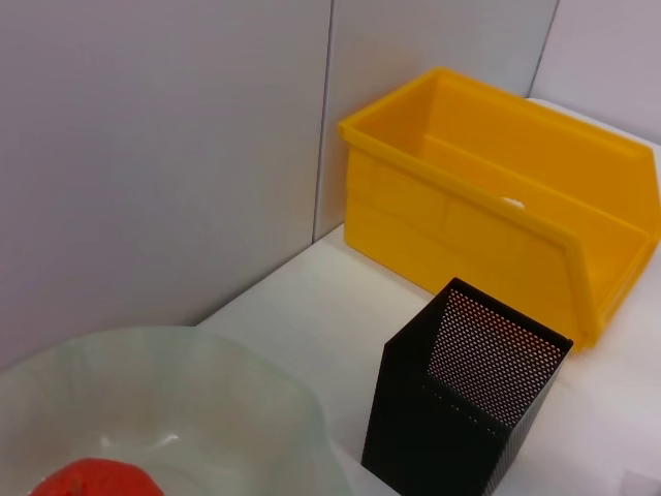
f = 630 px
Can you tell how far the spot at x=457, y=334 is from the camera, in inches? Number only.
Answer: 15.0
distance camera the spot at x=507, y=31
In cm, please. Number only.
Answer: 65.0
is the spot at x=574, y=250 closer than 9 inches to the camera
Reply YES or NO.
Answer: NO.
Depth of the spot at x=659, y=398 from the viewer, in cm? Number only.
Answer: 44.1
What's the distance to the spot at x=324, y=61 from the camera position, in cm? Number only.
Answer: 44.4
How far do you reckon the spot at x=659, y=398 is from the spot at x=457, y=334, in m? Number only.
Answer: 0.173
